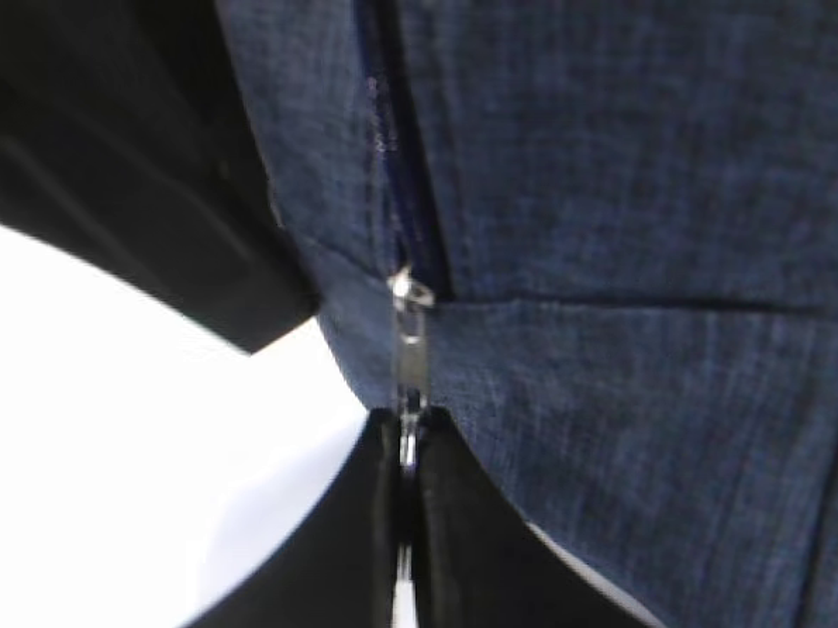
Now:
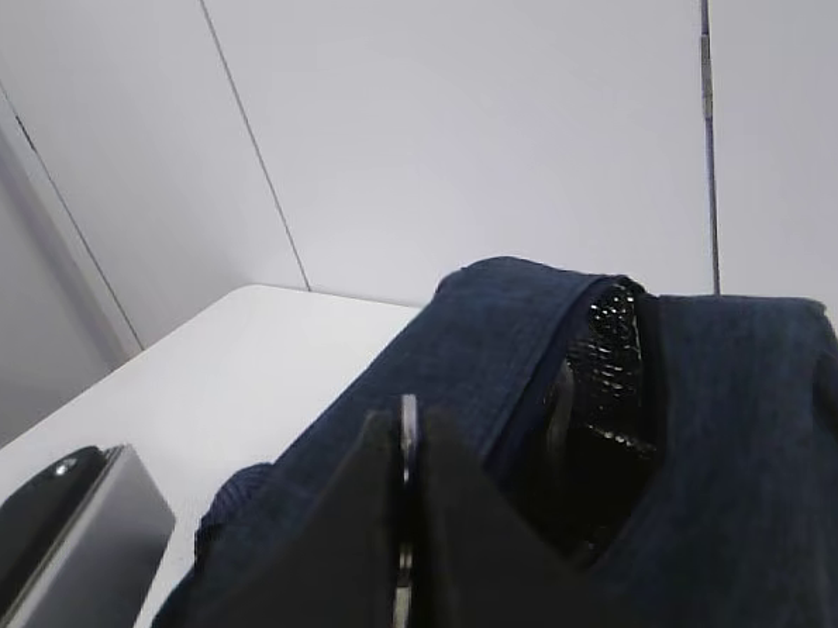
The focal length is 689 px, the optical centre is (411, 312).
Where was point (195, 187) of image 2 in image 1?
out of view
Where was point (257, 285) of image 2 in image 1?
out of view
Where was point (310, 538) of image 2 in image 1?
on the gripper
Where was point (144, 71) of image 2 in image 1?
out of view
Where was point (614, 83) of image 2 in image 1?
out of view
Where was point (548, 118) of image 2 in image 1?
out of view
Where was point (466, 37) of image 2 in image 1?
out of view
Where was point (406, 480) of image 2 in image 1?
on the gripper
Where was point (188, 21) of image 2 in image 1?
out of view
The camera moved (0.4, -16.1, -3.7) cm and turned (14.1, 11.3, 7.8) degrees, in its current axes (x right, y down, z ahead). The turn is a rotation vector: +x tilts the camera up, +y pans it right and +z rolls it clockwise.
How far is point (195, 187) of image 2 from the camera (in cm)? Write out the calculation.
Same point in image 1: out of view, so can't triangulate
Depth by eye ~ 77.3 cm
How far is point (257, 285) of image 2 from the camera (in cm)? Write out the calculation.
Same point in image 1: out of view, so can't triangulate
Depth by eye ~ 80.2 cm
